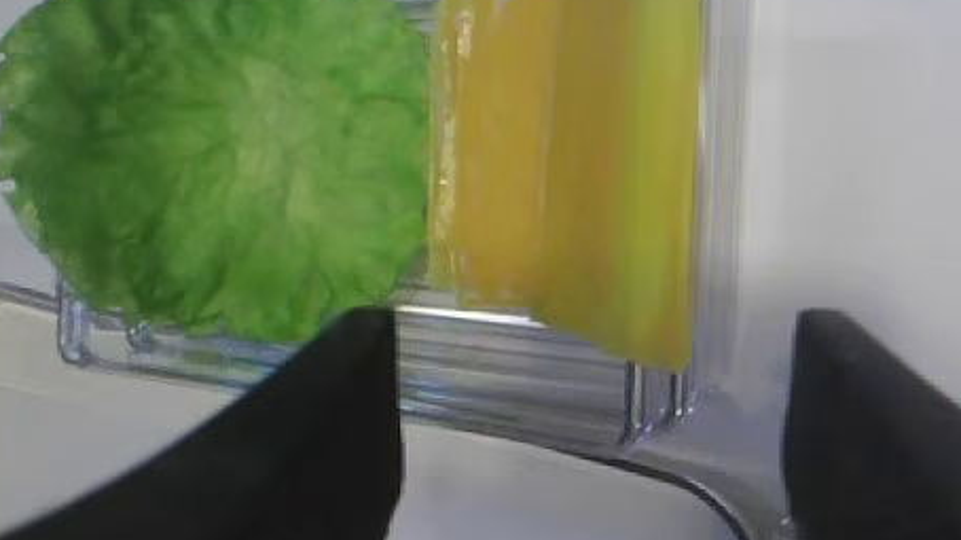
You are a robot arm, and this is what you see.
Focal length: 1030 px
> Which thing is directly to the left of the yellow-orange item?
The round, leafy green item
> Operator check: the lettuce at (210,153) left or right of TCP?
left
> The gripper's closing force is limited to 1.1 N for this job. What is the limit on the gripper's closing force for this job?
The closing force is limited to 1.1 N.
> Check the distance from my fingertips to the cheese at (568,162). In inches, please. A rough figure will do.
6 inches
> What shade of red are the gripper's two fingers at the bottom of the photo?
The gripper's fingers are not red; they are black.
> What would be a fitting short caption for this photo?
Gripper above green and yellow items
